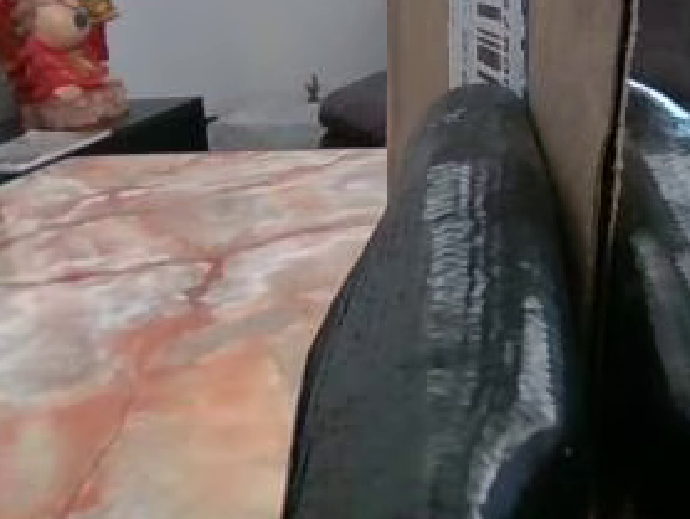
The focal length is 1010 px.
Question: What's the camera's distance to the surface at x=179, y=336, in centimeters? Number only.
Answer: 56.4

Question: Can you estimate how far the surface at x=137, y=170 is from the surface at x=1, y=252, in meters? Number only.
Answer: 0.213

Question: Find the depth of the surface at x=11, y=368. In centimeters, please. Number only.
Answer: 55.1

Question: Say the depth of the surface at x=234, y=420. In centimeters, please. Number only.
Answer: 46.6

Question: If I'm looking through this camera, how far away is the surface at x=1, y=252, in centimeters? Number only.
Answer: 77.1

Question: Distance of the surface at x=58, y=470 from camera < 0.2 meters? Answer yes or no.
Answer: No

